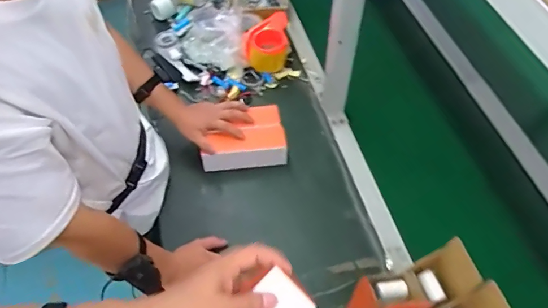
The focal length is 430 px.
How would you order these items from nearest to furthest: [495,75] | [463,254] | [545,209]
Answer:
[463,254], [545,209], [495,75]

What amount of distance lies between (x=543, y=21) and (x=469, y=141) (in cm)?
69.6

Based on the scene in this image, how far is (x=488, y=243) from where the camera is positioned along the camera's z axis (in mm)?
1128

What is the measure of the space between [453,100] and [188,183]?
2.159 ft

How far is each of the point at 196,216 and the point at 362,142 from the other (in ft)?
1.635

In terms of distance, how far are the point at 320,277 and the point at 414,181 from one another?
0.494 m

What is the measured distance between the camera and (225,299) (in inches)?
17.02

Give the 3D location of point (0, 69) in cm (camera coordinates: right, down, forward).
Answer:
(-29.0, -8.9, 43.1)

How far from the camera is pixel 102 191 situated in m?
0.681

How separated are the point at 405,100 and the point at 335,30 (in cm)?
37.0

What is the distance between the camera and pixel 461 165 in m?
1.112

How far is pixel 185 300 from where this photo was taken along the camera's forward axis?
1.392 feet

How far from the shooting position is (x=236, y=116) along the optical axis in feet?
2.938

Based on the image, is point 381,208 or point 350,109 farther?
point 350,109

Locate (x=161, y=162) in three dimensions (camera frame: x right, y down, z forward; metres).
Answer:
(-0.222, 0.017, 0.823)

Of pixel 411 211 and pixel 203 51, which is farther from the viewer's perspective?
pixel 411 211

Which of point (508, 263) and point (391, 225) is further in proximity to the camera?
point (508, 263)

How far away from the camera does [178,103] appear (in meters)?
0.881

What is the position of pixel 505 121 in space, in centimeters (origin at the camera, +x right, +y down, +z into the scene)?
(59.3, -8.5, 113.4)

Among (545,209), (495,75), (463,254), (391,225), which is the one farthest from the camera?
(495,75)

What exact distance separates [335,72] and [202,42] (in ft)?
1.283

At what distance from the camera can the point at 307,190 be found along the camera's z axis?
0.892 metres

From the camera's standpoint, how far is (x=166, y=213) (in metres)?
0.863
